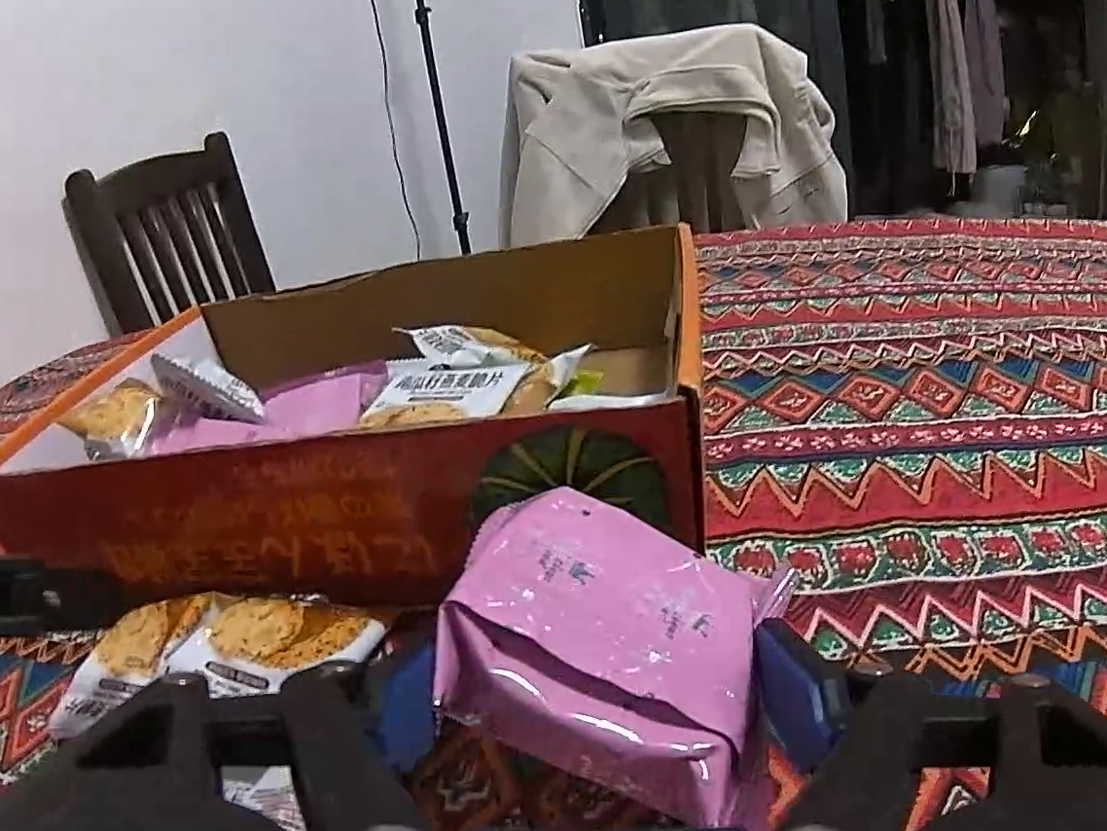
Find the true width of the purple tissue pack at x=596, y=649. I need it in millimetres. -> 58 mm
Which is at a greater distance from the camera, the orange cardboard box or the patterned cloth? -> The patterned cloth
Between the beige jacket at x=581, y=108 and the patterned cloth at x=1002, y=442, what's the distance? I need it in millimetres. -> 989 mm
How far is the purple tissue pack at x=596, y=649 to the orange cardboard box at x=353, y=517? I need it in millimetres. -> 121 mm
